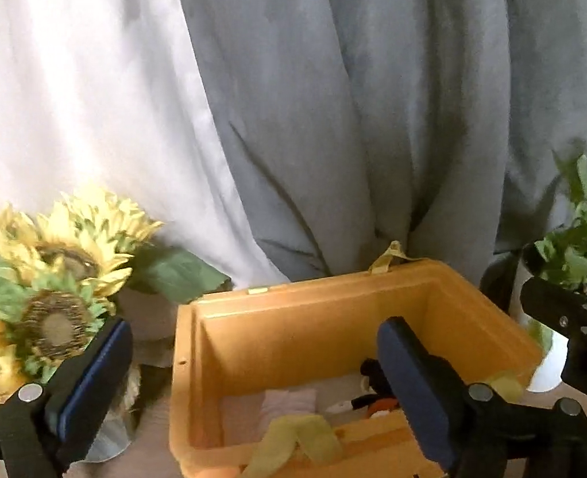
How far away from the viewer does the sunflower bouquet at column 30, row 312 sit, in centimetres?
16.7cm
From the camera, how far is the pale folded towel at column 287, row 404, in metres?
0.319m
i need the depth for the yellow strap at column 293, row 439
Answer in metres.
0.180m
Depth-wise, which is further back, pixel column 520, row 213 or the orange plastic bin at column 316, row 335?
pixel column 520, row 213
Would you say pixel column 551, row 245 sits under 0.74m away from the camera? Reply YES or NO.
YES
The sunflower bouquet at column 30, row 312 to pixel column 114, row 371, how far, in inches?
5.4in
